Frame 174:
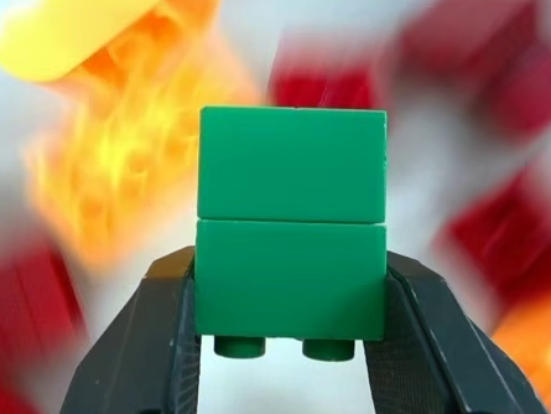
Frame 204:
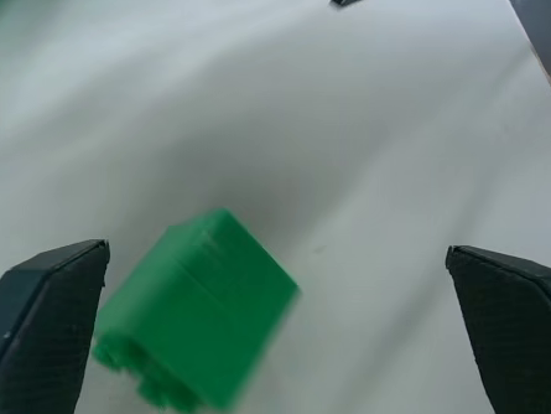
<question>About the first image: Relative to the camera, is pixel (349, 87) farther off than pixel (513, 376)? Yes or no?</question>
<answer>yes</answer>
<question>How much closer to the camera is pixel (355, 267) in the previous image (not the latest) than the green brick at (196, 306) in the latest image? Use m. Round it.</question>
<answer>0.03</answer>
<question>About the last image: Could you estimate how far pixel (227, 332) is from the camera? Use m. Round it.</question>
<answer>0.12</answer>
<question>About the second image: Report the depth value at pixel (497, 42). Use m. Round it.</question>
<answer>0.26</answer>
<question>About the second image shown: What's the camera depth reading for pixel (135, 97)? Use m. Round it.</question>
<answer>0.20</answer>
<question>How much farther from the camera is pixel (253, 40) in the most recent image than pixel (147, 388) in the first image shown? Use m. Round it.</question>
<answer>0.17</answer>
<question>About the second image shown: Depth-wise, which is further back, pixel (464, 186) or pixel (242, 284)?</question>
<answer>pixel (464, 186)</answer>
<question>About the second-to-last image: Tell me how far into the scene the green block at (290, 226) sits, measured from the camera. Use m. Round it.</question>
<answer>0.08</answer>
